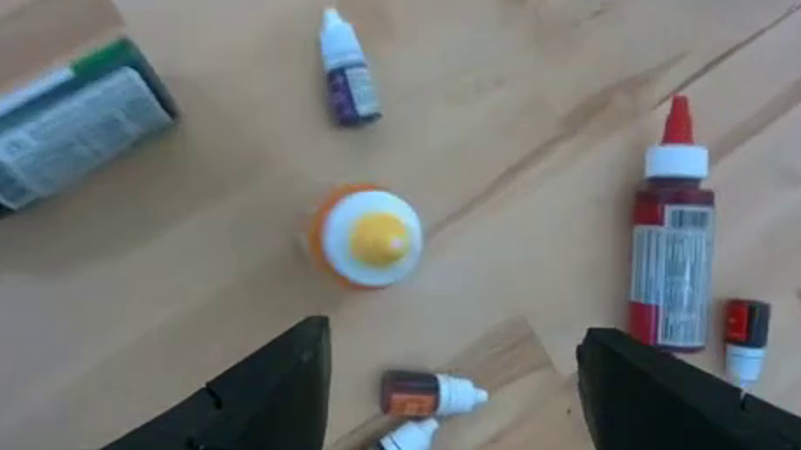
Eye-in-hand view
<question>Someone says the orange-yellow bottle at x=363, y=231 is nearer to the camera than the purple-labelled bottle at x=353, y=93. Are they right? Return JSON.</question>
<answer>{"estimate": "yes"}</answer>
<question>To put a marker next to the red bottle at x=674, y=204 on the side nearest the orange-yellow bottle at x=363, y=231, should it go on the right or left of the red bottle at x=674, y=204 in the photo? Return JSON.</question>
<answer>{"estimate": "left"}</answer>
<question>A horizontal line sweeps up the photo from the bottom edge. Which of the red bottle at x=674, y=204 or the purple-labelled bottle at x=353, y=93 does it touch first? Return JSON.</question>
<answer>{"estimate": "the red bottle"}</answer>
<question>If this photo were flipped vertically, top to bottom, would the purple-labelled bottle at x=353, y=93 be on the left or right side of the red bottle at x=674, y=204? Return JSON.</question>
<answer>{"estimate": "left"}</answer>
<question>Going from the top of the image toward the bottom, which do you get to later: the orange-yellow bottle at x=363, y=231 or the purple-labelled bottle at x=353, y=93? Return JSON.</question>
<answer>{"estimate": "the orange-yellow bottle"}</answer>
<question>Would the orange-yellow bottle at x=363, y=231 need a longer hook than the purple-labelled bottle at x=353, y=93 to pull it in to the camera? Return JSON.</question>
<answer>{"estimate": "no"}</answer>
